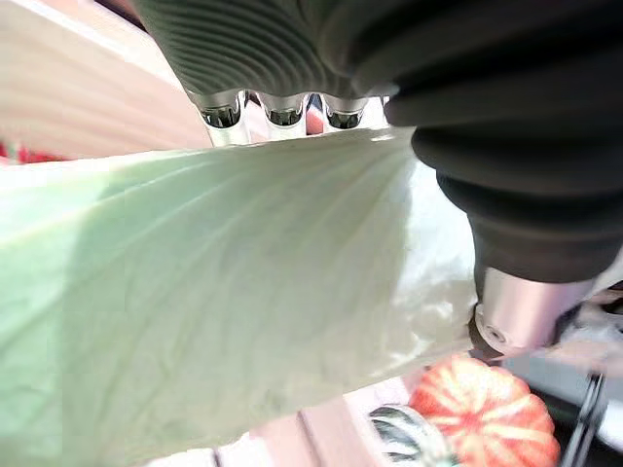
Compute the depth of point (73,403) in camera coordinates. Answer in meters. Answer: approx. 0.092 m
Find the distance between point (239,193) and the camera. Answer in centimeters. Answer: approx. 11.7 cm
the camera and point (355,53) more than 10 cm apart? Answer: no
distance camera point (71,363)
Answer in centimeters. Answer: approx. 9.5 cm
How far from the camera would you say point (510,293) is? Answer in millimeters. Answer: approx. 86 mm
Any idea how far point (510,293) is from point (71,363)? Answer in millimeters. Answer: approx. 133 mm
